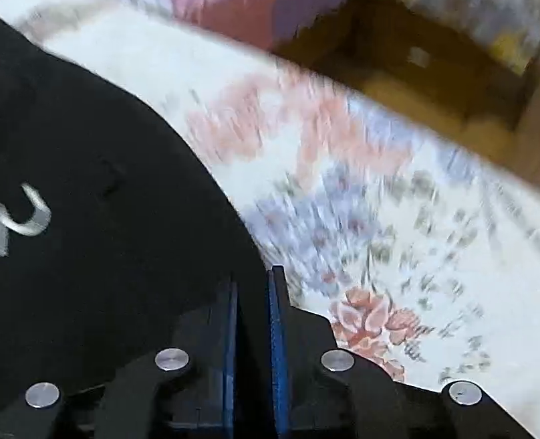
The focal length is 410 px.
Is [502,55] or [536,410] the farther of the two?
[502,55]

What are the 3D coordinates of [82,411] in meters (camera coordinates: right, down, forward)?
(-0.036, 0.039, 0.070)

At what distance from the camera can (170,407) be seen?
0.072 m

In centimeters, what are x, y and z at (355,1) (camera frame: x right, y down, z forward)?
(27.4, -66.2, 112.8)

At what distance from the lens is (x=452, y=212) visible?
0.648 ft

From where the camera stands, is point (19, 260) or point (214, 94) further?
point (214, 94)

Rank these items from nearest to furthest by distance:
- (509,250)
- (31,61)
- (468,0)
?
(509,250), (31,61), (468,0)

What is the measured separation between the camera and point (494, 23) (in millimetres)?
937

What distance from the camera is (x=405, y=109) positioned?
4.102 feet

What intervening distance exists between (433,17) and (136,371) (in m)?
1.258

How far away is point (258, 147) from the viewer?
0.717 feet

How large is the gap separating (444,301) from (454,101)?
4.098 feet

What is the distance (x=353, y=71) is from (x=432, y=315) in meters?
1.302

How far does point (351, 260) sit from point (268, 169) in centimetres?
6.4

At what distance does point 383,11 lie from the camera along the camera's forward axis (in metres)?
1.128

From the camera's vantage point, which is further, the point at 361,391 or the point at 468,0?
the point at 468,0

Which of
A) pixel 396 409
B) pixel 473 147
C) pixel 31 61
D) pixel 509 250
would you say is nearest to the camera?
pixel 396 409

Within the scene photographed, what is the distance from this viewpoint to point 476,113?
1.252 m

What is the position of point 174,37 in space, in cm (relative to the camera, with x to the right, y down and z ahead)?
(-7.0, -13.3, 27.7)

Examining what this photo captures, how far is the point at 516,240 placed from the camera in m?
0.189

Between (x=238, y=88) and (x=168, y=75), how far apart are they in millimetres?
49

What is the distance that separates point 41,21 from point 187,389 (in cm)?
35.0

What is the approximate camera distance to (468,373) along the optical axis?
0.153 meters
